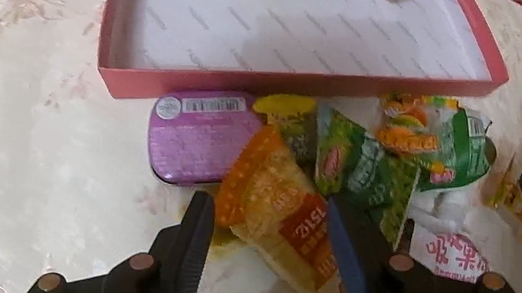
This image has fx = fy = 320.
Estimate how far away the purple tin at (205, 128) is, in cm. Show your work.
Actual span ≈ 4.6 cm
Edge pixels: (205, 91), (205, 183)
Span in pixels = 183 − 91 = 92 px
Distance from the camera = focal length × actual span / span in pixels = 320 × 4.6 / 92 = 16.0 cm
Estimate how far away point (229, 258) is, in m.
0.15
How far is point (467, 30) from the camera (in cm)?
23.9
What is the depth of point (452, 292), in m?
0.06
